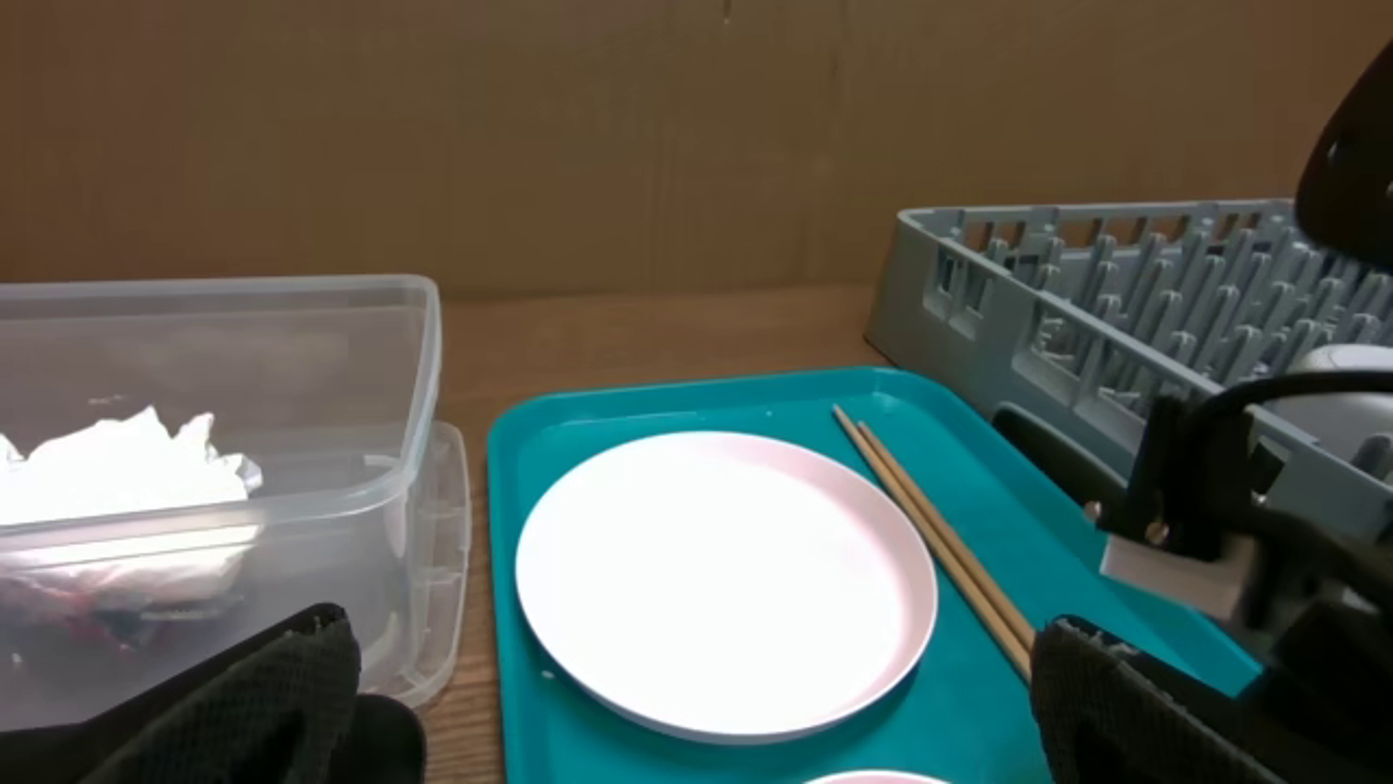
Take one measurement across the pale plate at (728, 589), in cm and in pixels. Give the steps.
True size ≈ 18.1 cm
Opposite edges: (519, 589), (934, 589)
Apparent size = 934 - 519 = 415 px
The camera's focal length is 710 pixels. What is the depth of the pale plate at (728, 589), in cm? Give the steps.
Distance from the camera = focal length · true size / apparent size = 710 · 18.1 / 415 = 31.0 cm
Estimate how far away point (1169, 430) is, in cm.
18.3
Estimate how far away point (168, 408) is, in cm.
34.9
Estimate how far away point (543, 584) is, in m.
0.304
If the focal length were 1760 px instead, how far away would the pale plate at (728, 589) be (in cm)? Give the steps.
Distance from the camera = focal length · true size / apparent size = 1760 · 18.1 / 415 = 76.8 cm
